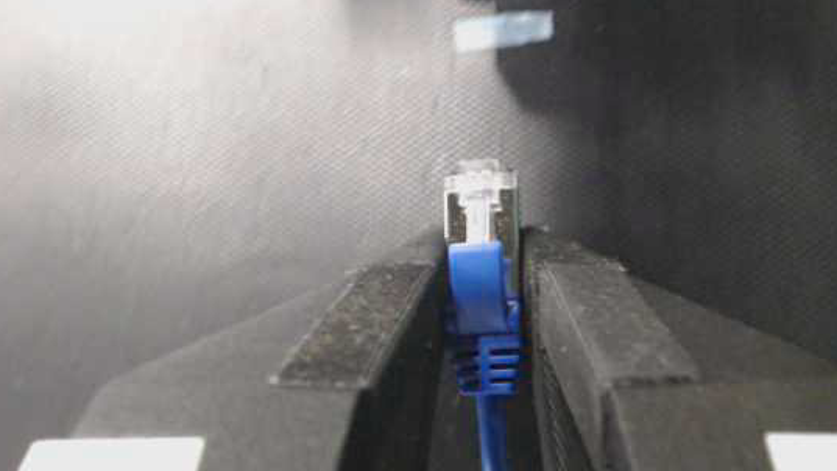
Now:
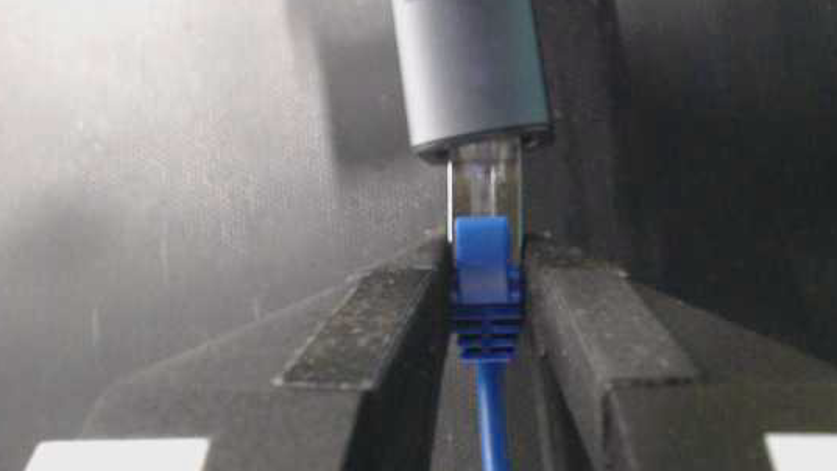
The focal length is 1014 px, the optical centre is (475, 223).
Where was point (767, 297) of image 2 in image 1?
out of view
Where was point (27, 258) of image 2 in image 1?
out of view
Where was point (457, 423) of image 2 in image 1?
hidden
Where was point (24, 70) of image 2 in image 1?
out of view
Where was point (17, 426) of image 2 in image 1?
out of view
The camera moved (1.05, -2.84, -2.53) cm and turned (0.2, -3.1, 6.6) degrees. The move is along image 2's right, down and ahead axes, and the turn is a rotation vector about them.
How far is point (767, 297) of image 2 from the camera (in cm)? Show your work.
Match in image 1: out of view, so can't triangulate
Depth ≈ 17.2 cm
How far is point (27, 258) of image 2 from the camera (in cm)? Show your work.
Match in image 1: out of view, so can't triangulate
Depth ≈ 19.5 cm
